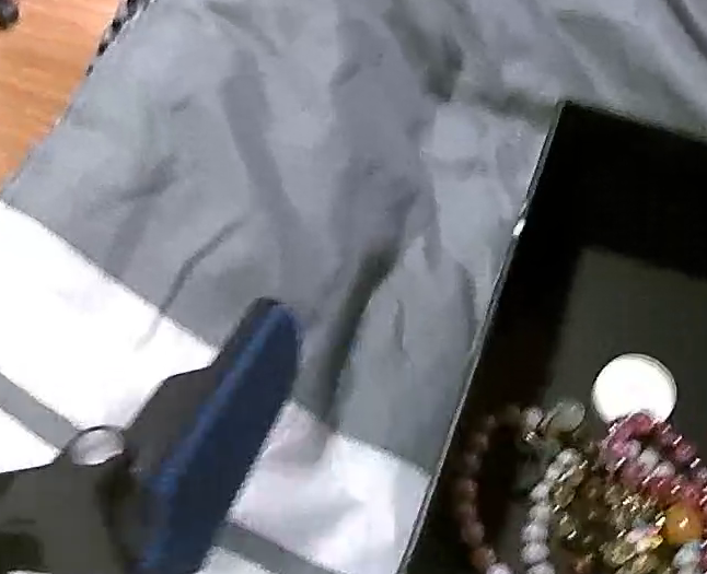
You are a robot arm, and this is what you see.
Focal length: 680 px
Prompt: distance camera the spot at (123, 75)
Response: Approx. 22.4 centimeters

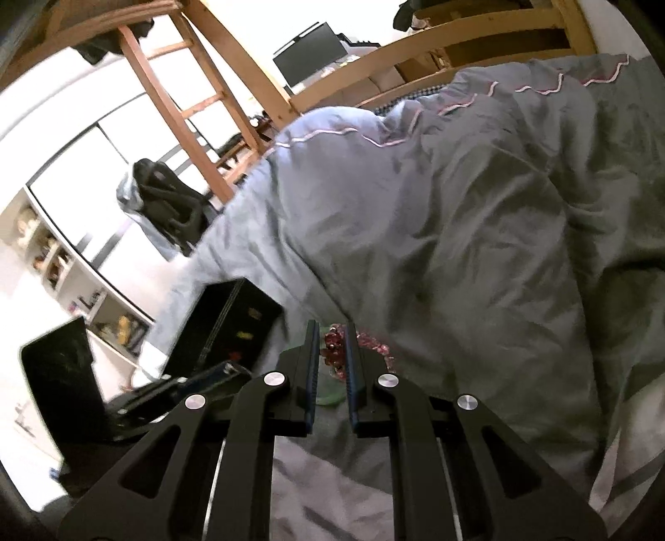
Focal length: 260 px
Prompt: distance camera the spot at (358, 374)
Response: Approx. 8.3 centimeters

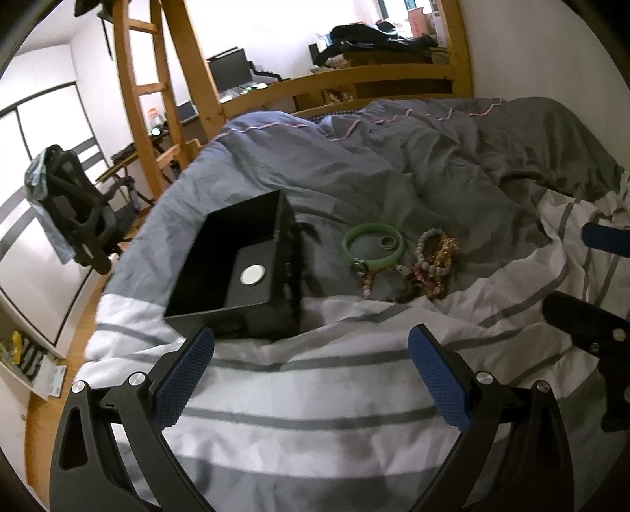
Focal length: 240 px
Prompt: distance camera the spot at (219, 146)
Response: Approx. 52.1 centimeters

